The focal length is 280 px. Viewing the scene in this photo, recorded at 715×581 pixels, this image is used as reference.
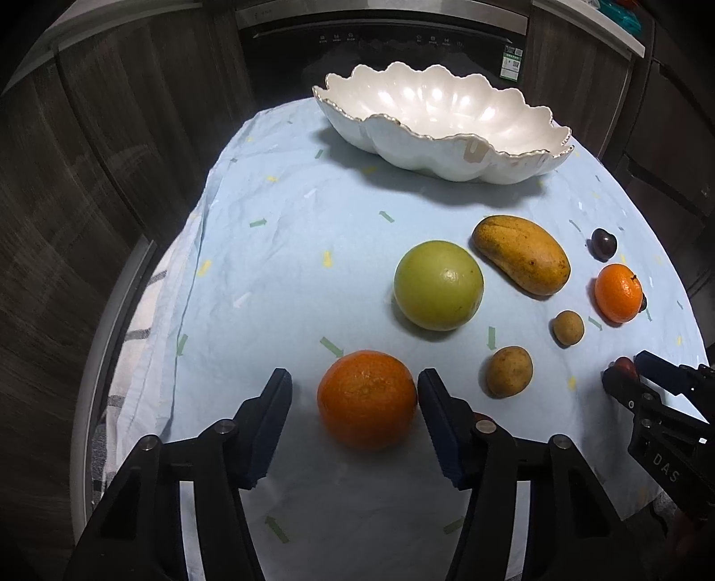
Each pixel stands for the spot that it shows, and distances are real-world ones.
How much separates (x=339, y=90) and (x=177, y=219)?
31.2 cm

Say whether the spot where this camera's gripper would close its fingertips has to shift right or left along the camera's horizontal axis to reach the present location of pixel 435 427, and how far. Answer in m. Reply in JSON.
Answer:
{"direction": "right", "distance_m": 0.030}

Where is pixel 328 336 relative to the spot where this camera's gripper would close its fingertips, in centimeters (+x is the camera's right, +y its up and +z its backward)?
(-1.4, 1.6, -2.5)

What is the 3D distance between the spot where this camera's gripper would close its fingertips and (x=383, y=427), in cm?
3.5

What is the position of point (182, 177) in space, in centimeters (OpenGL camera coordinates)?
(-28.2, 20.8, -35.8)

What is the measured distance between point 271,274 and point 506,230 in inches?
6.32

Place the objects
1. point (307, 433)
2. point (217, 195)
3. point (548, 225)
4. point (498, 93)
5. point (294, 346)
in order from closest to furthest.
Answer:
point (307, 433)
point (294, 346)
point (548, 225)
point (217, 195)
point (498, 93)

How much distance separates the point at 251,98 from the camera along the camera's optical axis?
46.0cm

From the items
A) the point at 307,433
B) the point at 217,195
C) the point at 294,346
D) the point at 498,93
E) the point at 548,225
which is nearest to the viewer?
the point at 307,433

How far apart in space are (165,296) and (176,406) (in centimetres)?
8.6

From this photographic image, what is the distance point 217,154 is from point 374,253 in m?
0.47

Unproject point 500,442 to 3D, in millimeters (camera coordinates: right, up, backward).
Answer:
(43, -41, -65)

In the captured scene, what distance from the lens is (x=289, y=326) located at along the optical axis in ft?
0.52

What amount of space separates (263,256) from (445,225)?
13.8cm

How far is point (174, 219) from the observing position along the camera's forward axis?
35.7 cm

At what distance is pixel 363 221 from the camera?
20.2cm

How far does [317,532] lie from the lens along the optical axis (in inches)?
3.94

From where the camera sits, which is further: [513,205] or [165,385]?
[513,205]

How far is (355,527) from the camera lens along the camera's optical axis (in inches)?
3.97

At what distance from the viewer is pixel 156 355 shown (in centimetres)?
14.8

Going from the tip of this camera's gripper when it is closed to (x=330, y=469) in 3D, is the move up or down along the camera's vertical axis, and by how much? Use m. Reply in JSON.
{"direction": "down", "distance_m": 0.046}

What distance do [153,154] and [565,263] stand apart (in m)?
0.49

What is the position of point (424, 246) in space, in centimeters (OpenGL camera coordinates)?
(3.5, 2.8, -13.4)

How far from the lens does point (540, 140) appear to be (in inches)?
8.73

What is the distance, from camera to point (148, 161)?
27.0 centimetres

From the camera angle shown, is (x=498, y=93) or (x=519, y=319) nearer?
(x=519, y=319)

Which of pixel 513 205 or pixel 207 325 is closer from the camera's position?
pixel 207 325
